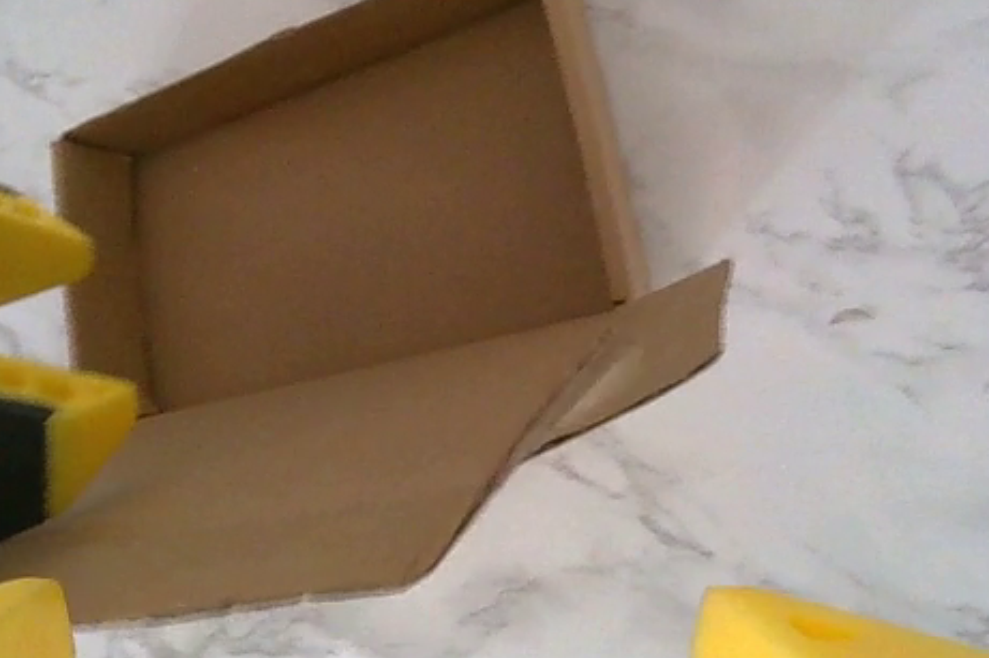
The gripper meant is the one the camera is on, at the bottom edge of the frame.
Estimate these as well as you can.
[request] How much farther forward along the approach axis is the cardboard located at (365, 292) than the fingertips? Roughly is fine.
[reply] 0.31m
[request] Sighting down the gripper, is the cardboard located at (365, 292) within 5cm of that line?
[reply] no
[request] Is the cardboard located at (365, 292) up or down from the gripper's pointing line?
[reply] down
